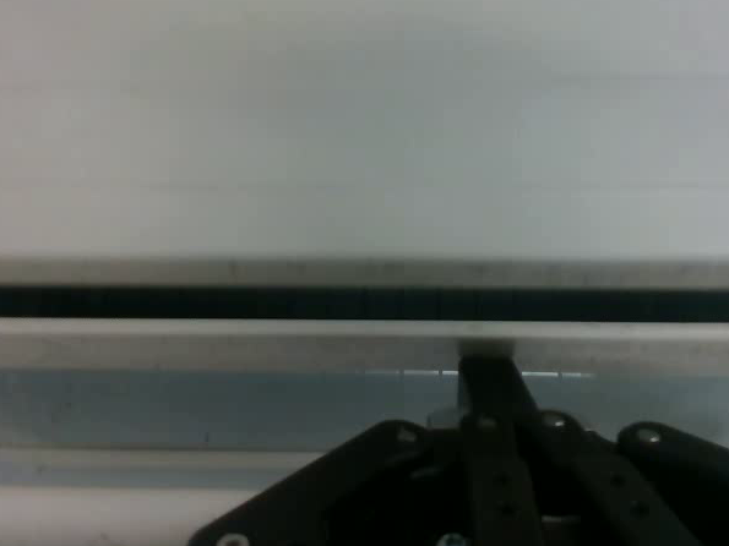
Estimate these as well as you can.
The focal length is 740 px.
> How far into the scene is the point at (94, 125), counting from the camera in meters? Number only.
0.202
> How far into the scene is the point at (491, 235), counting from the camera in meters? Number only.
0.191
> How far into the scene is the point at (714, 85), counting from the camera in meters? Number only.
0.190
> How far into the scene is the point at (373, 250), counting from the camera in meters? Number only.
0.192
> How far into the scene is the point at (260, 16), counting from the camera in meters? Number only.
0.202
